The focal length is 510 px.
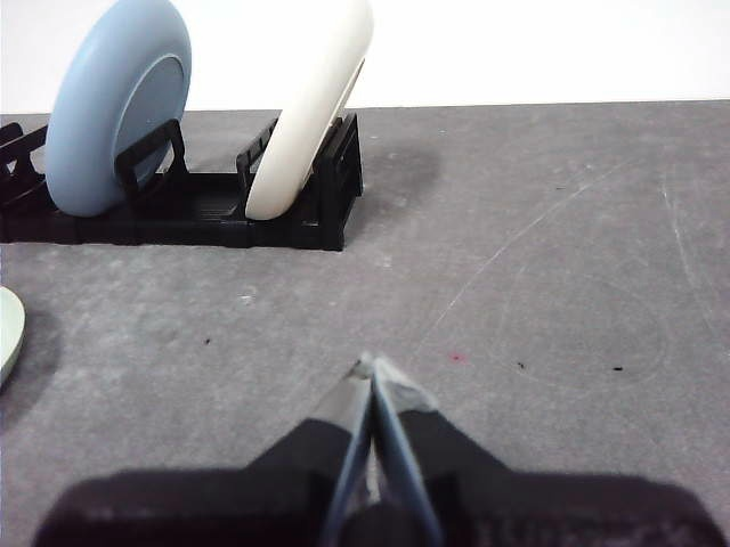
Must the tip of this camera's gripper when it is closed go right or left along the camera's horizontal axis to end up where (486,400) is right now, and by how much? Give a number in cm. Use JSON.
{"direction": "right", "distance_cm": 6.0}

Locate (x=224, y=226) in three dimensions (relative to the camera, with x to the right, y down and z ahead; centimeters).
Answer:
(-12.3, -3.8, 42.3)

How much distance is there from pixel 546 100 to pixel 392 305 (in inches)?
19.64

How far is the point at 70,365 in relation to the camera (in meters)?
0.320

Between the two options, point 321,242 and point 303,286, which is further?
point 321,242

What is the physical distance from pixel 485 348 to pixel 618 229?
0.185 m

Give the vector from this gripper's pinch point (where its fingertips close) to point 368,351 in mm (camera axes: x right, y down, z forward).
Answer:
(-3, 23, 181)

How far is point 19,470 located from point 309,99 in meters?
0.258

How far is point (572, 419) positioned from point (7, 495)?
27.8 cm

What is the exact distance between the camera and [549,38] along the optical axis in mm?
671

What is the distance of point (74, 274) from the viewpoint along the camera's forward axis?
40.9 centimetres

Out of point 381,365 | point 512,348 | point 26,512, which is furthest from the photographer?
point 512,348

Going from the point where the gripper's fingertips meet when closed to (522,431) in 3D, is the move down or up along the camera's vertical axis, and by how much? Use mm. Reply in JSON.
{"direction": "down", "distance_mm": 54}

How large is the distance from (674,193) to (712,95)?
1.061 feet

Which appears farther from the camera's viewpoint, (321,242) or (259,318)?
(321,242)

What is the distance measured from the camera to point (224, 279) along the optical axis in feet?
1.283

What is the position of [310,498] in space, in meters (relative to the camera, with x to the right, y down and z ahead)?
(-0.007, 0.025, 0.058)

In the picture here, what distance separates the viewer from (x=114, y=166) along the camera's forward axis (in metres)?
0.407

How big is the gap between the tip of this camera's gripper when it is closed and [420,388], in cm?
16.0

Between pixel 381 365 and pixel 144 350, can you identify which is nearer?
pixel 381 365

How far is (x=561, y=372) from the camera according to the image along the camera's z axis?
0.290 m

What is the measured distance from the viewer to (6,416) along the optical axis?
287mm

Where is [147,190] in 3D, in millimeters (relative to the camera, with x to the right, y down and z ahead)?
(-203, -73, 462)

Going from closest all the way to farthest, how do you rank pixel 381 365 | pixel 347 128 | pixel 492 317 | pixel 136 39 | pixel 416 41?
pixel 381 365 < pixel 492 317 < pixel 136 39 < pixel 347 128 < pixel 416 41

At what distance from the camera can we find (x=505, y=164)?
542 mm

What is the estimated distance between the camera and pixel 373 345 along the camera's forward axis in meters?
0.319

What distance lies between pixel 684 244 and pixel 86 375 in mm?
424
